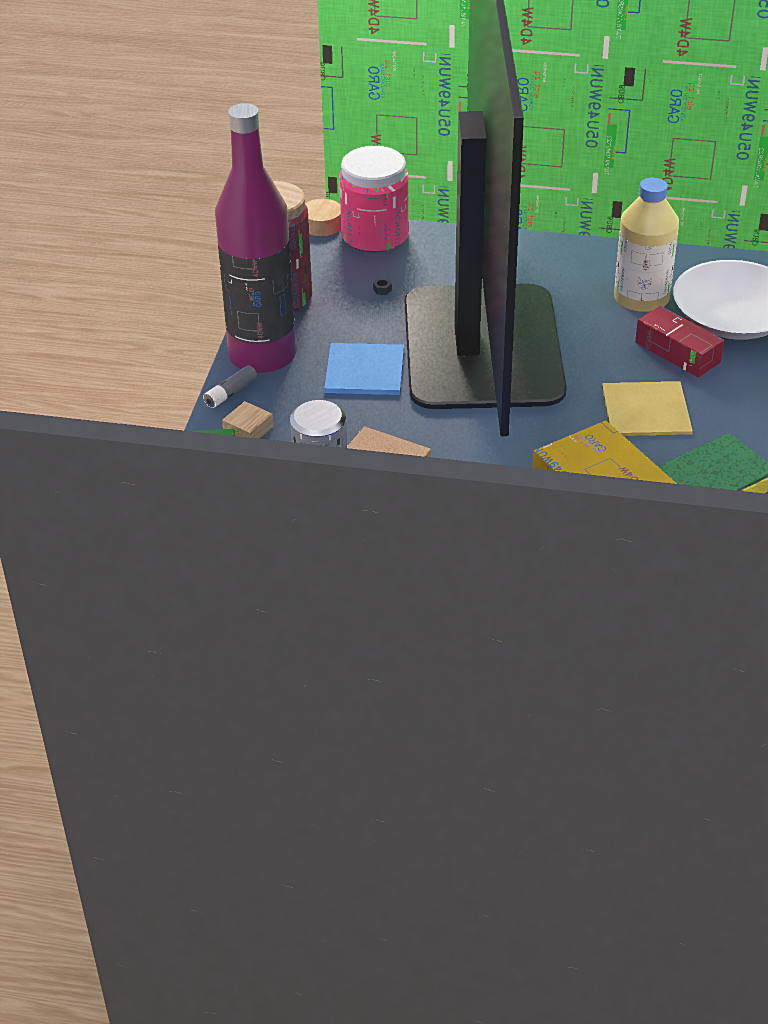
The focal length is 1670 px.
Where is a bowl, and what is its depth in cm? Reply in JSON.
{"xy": [725, 298], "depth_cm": 193.0}
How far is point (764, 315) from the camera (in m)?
1.905
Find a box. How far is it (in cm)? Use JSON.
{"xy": [679, 341], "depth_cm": 182.3}
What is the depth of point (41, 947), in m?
2.009
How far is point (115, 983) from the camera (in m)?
1.728
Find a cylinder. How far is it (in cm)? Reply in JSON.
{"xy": [324, 217], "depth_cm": 203.6}
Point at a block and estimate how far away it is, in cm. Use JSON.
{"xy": [249, 421], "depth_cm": 175.1}
